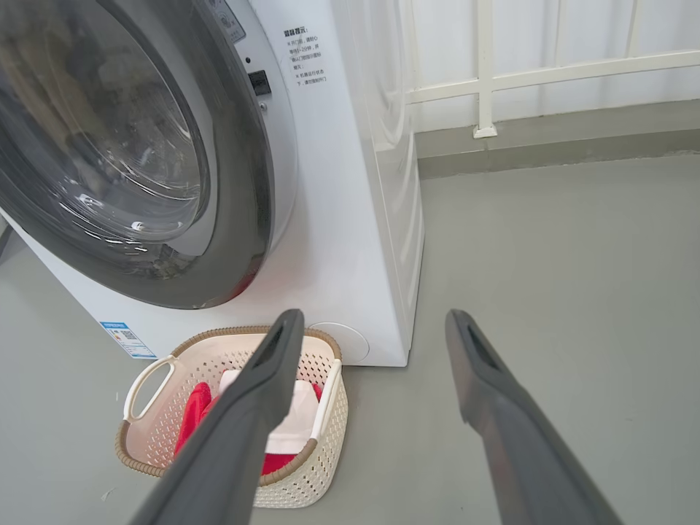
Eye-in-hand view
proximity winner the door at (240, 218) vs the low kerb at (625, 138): door
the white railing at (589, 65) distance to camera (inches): 39.6
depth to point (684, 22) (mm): 911
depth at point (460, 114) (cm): 118.8
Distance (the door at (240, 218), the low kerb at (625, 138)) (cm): 108.9
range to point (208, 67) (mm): 311
